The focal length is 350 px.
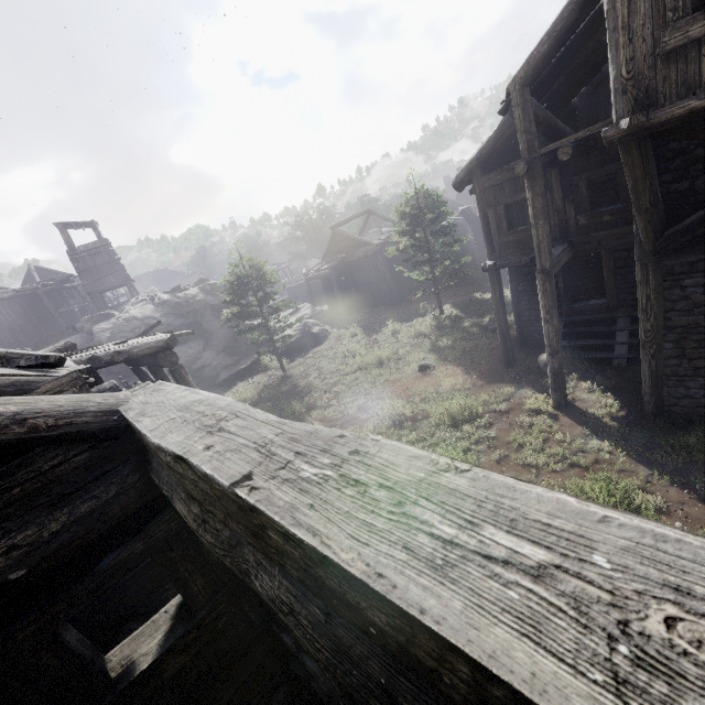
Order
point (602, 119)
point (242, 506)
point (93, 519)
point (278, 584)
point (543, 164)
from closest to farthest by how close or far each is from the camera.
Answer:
point (242, 506), point (278, 584), point (93, 519), point (543, 164), point (602, 119)

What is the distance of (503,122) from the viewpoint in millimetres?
10727

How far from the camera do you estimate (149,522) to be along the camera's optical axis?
297 cm

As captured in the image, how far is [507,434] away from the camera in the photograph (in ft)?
34.6

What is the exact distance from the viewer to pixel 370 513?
2.81 ft

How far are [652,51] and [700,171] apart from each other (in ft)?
9.91

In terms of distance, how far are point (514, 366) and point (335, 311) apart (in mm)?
24061

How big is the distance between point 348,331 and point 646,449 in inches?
794

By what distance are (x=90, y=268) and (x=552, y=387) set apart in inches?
1456

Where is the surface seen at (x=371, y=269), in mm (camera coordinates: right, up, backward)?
(1729, 7458, -31609)

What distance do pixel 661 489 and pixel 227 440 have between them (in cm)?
930

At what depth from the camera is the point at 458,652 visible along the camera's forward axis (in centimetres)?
58

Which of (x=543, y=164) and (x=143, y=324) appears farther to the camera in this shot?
(x=143, y=324)

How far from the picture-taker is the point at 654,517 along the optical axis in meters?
6.53

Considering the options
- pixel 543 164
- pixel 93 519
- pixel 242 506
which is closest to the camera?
pixel 242 506

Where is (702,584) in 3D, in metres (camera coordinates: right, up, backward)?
(0.54, -0.36, -0.54)

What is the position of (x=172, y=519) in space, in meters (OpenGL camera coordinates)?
(-1.56, -1.44, -3.05)

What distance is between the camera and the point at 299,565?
105 cm

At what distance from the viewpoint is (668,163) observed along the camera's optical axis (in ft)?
23.6

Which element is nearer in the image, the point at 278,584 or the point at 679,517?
the point at 278,584

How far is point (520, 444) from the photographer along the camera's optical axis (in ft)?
32.7

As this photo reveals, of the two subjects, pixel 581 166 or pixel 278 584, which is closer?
pixel 278 584

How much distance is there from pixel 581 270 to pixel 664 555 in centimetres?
1816
